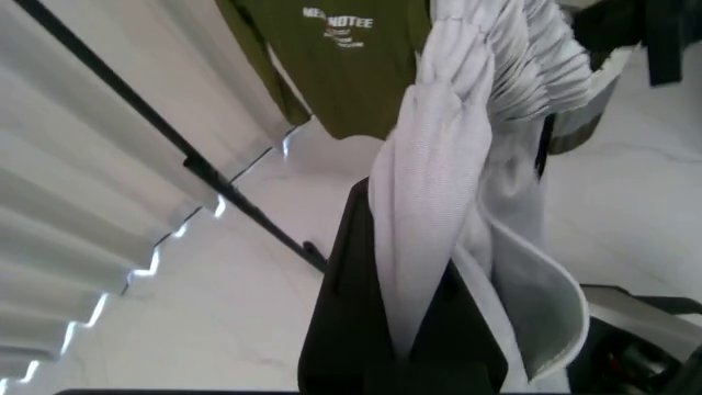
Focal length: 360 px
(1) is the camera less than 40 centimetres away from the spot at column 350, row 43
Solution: no
